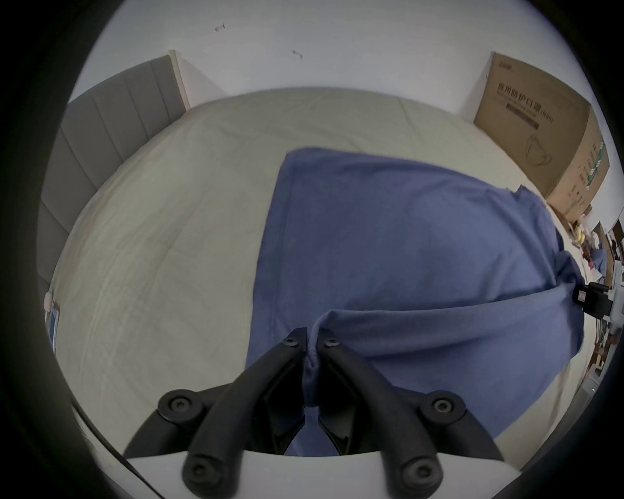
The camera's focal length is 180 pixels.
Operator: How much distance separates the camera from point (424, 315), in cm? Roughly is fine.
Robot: Roughly 12 centimetres.
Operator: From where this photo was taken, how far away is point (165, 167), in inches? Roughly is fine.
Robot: Roughly 10 inches.
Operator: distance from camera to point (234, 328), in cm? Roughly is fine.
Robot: Roughly 12 centimetres.
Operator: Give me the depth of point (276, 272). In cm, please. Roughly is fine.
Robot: Roughly 15 centimetres.
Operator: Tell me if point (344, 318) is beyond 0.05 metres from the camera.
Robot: Yep.
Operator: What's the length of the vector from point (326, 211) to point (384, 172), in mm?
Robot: Roughly 107 millimetres.
